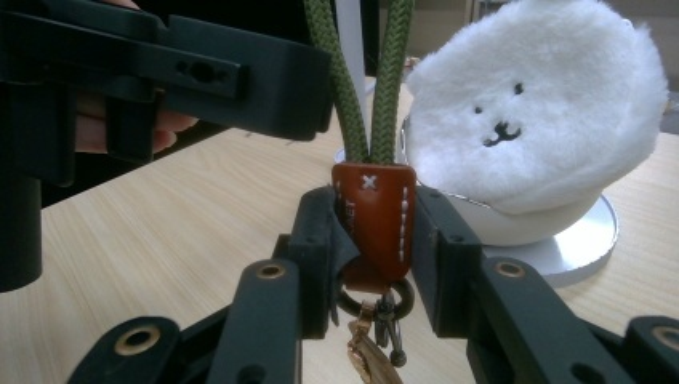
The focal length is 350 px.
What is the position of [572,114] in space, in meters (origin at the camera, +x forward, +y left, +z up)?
(0.170, -0.115, 0.038)

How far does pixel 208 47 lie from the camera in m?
0.085

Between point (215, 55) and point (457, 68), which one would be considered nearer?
point (215, 55)

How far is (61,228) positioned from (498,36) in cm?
40.9

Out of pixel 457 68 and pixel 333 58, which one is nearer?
pixel 333 58

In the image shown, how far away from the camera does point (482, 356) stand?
0.217ft

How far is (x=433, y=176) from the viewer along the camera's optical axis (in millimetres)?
231

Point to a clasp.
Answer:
[377, 319]

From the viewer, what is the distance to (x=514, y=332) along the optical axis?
0.176 feet

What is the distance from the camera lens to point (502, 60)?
0.208m

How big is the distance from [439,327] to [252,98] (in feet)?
0.225

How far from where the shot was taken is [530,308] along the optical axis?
57 mm

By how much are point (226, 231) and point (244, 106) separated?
0.800 ft

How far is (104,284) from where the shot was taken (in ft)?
0.888

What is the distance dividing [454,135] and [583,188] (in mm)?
86

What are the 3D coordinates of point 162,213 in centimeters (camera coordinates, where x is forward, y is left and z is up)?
(34.3, 17.4, -2.2)

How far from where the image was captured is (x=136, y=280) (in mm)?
271

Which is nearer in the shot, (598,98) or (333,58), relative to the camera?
(333,58)
